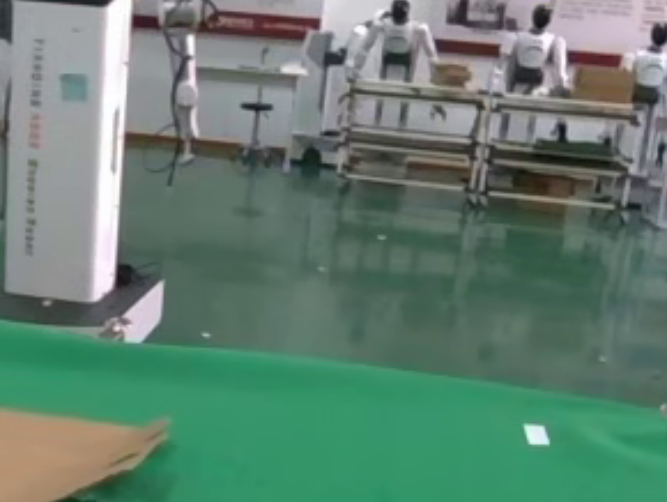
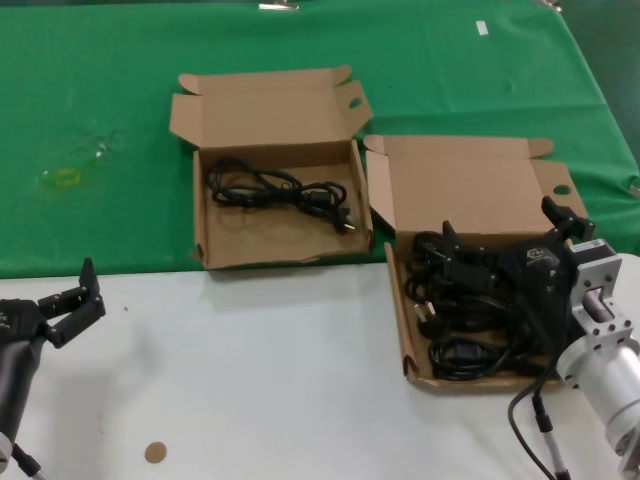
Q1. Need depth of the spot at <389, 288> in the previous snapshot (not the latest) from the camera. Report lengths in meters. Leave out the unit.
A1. 4.2

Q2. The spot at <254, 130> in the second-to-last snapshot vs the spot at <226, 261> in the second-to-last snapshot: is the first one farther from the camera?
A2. yes

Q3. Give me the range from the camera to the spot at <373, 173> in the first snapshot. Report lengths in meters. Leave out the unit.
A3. 6.6

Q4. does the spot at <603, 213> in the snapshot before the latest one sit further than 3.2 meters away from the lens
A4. yes

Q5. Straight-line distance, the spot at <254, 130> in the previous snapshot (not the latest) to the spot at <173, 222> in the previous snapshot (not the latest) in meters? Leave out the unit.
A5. 2.0

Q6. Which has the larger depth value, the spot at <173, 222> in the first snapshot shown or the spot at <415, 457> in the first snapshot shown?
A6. spot at <173, 222> in the first snapshot shown

